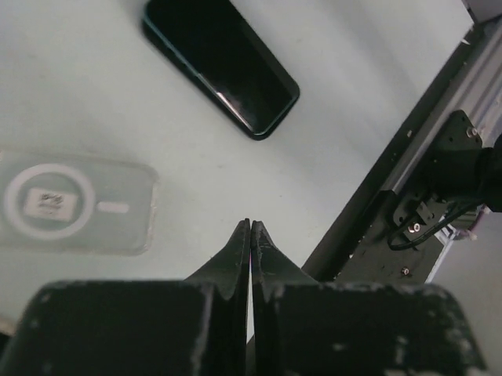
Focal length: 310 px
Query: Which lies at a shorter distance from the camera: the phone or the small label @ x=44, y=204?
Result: small label
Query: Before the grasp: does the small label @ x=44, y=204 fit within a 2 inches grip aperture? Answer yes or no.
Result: Yes
